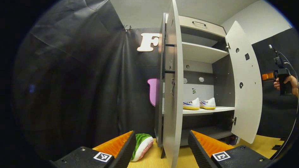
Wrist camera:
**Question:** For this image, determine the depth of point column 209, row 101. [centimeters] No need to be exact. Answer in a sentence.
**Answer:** The scene depth at point column 209, row 101 is 48 centimeters.

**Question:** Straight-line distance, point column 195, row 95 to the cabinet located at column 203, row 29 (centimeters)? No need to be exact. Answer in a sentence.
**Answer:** distance from point column 195, row 95 to the cabinet located at column 203, row 29 is roughly 58 centimeters

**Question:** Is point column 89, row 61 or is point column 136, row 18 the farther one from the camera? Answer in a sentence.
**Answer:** Between point column 89, row 61 and point column 136, row 18, the one lying at greater depth is point column 136, row 18.

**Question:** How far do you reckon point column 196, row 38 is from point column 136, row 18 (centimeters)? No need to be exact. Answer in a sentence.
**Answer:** Point column 196, row 38 and point column 136, row 18 sit about 99 centimeters from each other.

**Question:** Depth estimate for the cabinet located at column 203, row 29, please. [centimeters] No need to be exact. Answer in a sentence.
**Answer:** The cabinet located at column 203, row 29 has a depth from the camera of 53 centimeters.

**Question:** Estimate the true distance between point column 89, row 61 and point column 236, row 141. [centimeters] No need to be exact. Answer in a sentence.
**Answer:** The estimated distance from point column 236, row 141 to point column 89, row 61 is 111 centimeters.

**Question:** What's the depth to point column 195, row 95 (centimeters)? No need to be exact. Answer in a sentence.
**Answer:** In camera coordinates, point column 195, row 95 has a depth of 74 centimeters.

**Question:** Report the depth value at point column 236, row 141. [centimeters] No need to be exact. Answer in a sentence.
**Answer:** Point column 236, row 141 sits 35 centimeters from the camera.

